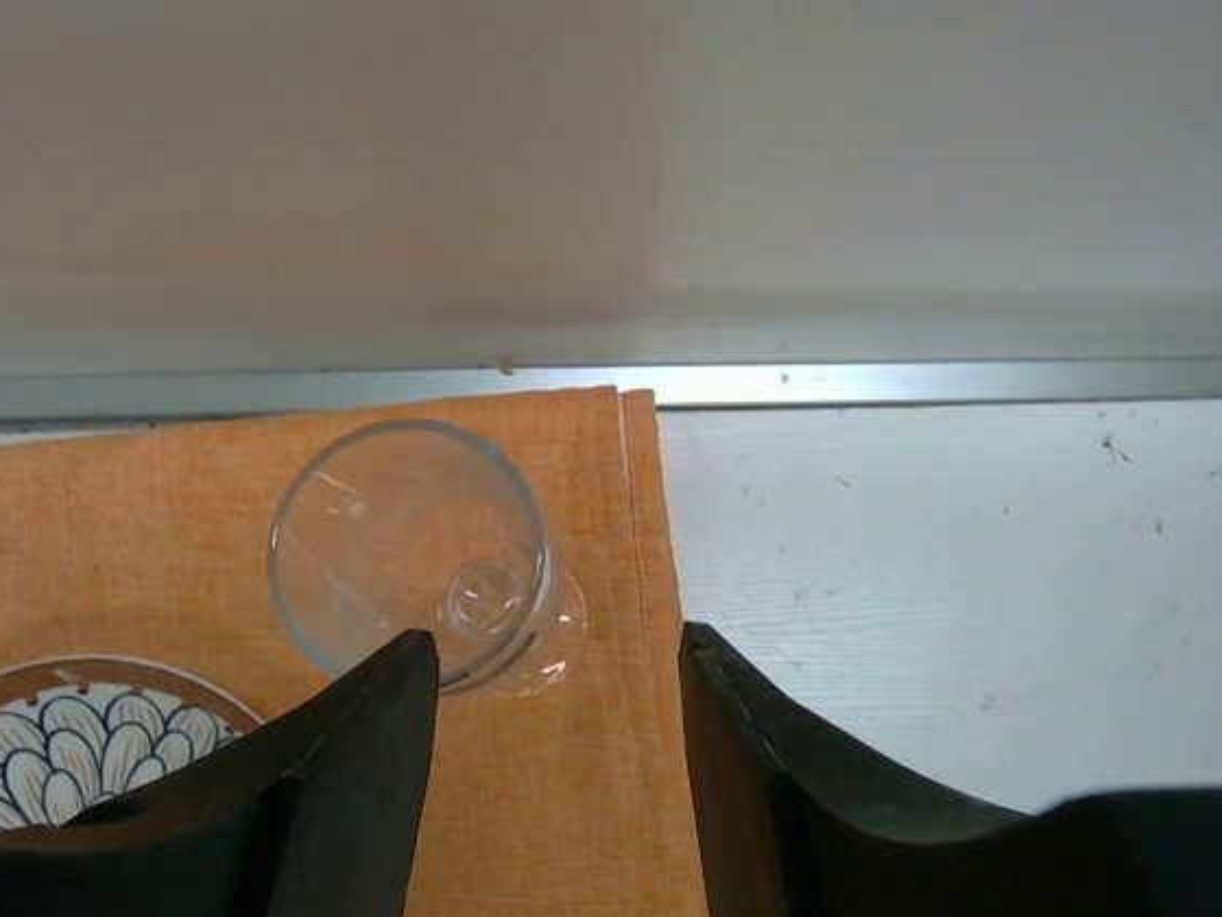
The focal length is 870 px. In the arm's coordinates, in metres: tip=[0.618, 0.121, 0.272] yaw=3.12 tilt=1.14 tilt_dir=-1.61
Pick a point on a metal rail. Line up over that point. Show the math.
Metal rail: pixel (867, 383)
Where the gripper would land: (560, 713)
Offset right in the image: about 0.147 m
Offset up in the image: about 0.154 m
Image right, in the arm's axes = (cos(yaw), sin(yaw)) = (cos(3.12), sin(3.12)) = (-1.000, 0.022)
Image up, in the arm's axes = (-sin(yaw), cos(yaw)) = (-0.022, -1.000)
Move = offset right * image right + offset up * image up = 0.147 * (-1.000, 0.022) + 0.154 * (-0.022, -1.000) = (-0.150, -0.151) m
Target = tip + move = (0.618, 0.121) + (-0.150, -0.151) = (0.468, -0.030) m
Length of the move = sqrt((-0.150)^2 + (-0.151)^2) = 0.213 m
Lined up before moving (within 0.02 m)? 0.213 >= 0.02, so no
